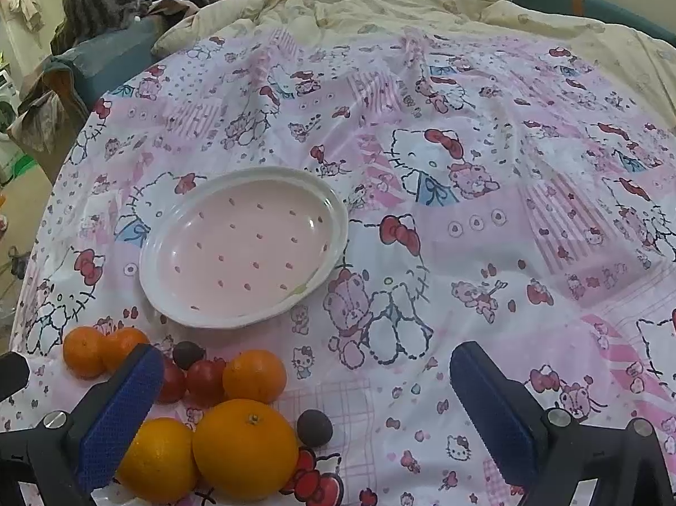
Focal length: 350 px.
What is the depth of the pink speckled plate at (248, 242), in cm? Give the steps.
True span ~ 19.7 cm
Opposite edges: (140, 281), (346, 213)
Span in the image = sqrt((346 - 140)**2 + (281 - 213)**2) = 217 px
Distance = focal length * true span / span in the image = 350 * 19.7 / 217 = 31.8 cm
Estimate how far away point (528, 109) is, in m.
0.415
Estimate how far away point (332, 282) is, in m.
0.278
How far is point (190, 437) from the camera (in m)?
0.175
